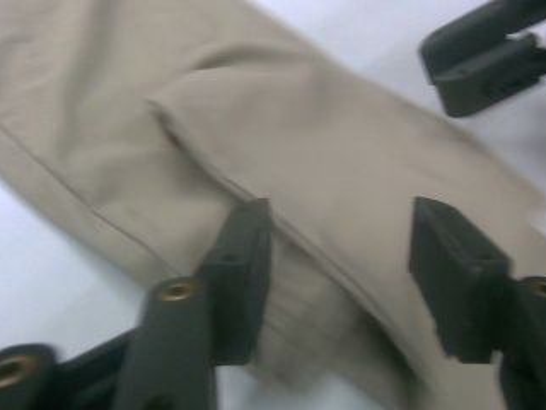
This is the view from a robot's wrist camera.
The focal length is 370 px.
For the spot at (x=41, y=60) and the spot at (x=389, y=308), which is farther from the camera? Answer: the spot at (x=41, y=60)
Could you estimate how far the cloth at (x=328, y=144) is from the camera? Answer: about 17.5 cm
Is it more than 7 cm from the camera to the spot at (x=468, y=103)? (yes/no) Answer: yes
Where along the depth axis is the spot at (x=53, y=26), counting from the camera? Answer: about 20.6 cm
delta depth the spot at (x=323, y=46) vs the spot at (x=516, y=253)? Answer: about 7.3 cm
